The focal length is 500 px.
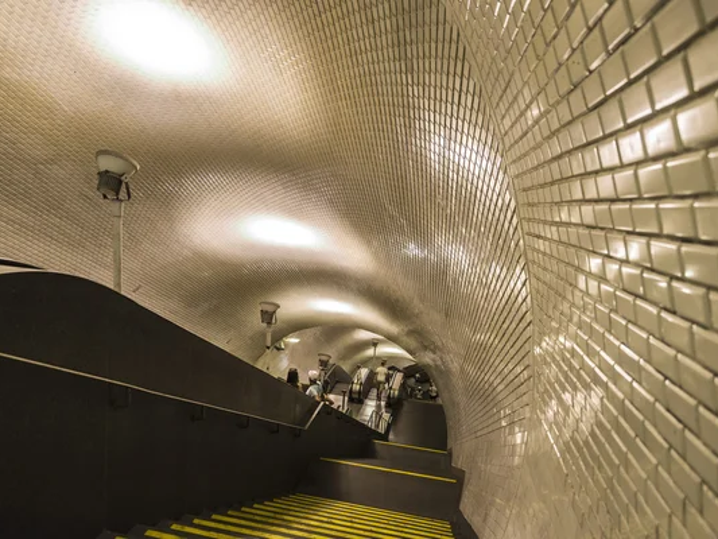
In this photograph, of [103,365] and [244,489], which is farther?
[244,489]

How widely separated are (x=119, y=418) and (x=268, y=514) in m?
2.06

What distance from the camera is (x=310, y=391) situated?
10.7m

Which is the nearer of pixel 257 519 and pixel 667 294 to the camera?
pixel 667 294

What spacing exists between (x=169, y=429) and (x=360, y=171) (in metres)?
2.85

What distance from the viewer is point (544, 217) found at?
185 centimetres

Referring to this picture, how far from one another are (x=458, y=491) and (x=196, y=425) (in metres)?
3.66

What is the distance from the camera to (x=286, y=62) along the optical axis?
3.82 m

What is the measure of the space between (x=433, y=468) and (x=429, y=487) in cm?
231

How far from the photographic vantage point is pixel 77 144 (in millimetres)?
5040

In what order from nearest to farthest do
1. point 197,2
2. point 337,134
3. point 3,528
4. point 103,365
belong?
point 3,528, point 103,365, point 197,2, point 337,134

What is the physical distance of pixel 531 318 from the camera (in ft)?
8.12

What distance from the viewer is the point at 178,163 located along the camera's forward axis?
547 cm

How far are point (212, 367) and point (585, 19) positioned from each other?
3.29 metres

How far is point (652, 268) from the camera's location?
103cm

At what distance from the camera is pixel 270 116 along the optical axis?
14.8ft

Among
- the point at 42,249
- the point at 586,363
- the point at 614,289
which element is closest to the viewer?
the point at 614,289

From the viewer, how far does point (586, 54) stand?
1.19 m

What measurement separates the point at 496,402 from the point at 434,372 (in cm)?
750

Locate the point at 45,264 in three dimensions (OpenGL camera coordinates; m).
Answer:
(-4.00, 0.06, -6.22)

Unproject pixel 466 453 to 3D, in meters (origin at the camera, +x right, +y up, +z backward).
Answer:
(1.38, -2.36, -6.43)

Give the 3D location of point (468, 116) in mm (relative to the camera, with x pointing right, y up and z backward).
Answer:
(583, 819, -2688)

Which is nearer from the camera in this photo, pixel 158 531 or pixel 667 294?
pixel 667 294
